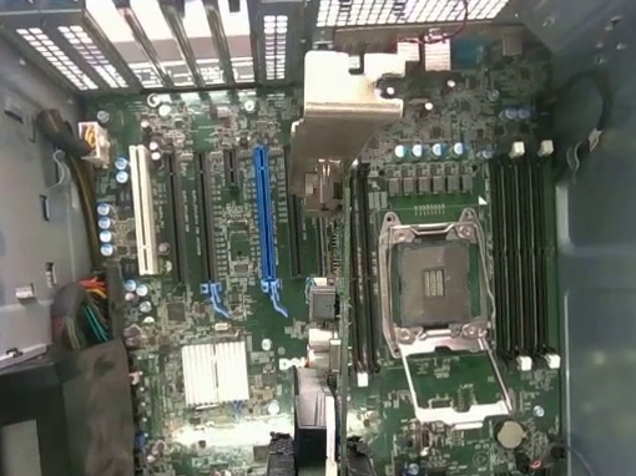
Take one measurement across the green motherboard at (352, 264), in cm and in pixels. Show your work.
True size ~ 30.4 cm
Edge pixels: (125, 278), (554, 253)
Size in the image = sqrt((554 - 125)**2 + (278 - 253)**2) = 430 px
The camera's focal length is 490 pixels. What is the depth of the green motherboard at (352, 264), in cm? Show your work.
Depth = focal length * true size / size in the image = 490 * 30.4 / 430 = 34.6 cm
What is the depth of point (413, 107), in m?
0.340
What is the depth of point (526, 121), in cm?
34.3
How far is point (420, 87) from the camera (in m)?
0.339
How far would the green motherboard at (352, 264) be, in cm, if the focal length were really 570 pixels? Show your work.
Depth = focal length * true size / size in the image = 570 * 30.4 / 430 = 40.3 cm
